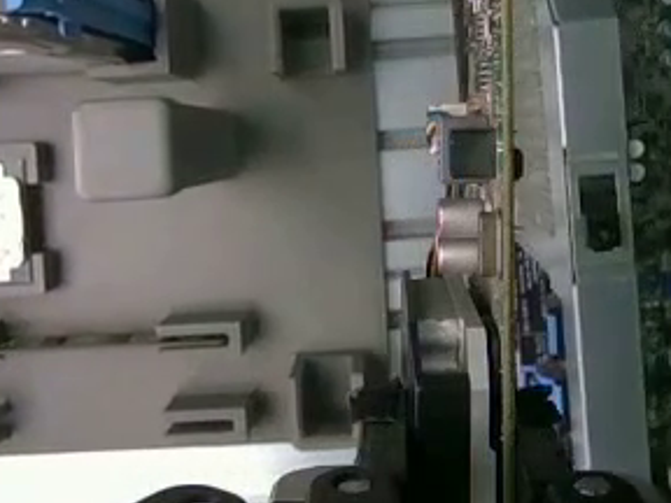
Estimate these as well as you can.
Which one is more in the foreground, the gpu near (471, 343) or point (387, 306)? The gpu near (471, 343)
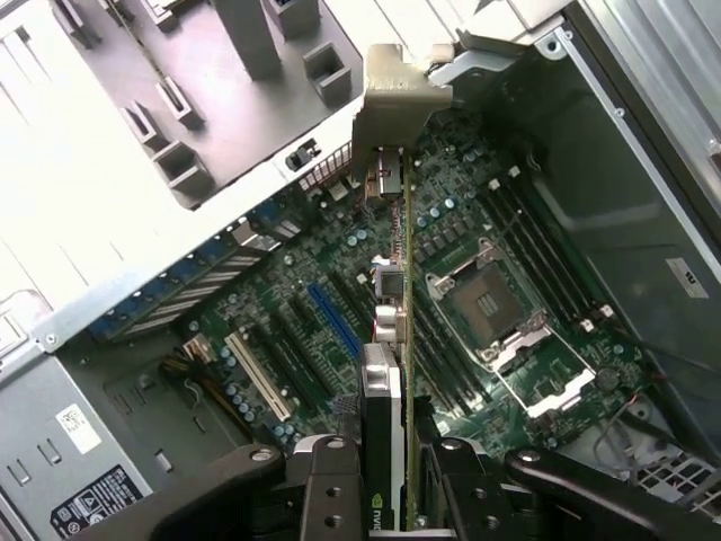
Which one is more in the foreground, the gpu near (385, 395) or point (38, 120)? The gpu near (385, 395)
